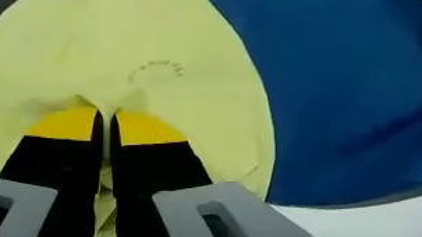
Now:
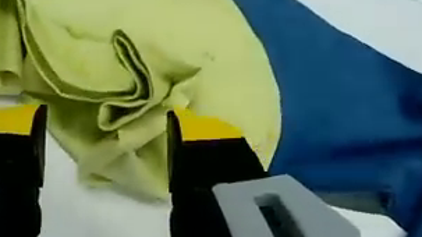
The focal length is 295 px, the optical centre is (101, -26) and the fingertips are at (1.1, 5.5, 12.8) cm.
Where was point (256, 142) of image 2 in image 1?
[249, 166]
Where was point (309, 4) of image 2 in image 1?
out of view
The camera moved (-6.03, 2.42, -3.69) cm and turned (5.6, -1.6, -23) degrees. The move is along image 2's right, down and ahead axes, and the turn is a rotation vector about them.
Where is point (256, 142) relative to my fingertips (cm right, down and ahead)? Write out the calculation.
In image 1: (249, 166)
Lens distortion: too large to triangulate
Depth by eye: about 13.4 cm
Right of the camera: about 9.1 cm
Down from the camera: about 9.8 cm
From the fingertips = (right, down, depth) - fingertips = (9.1, 9.8, 13.4) - (1.1, 5.5, 12.8) = (8.0, 4.3, 0.6) cm
Would the fingertips close on that exact spot? no
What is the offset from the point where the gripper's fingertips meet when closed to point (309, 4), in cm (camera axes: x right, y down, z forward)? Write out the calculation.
In image 1: out of view, so can't triangulate
Depth by eye: about 22.7 cm
Right of the camera: about 19.6 cm
Down from the camera: about 2.9 cm
From the fingertips = (right, down, depth) - fingertips = (19.6, 2.9, 22.7) - (1.1, 5.5, 12.8) = (18.5, -2.6, 9.9) cm
Would the fingertips close on that exact spot? no
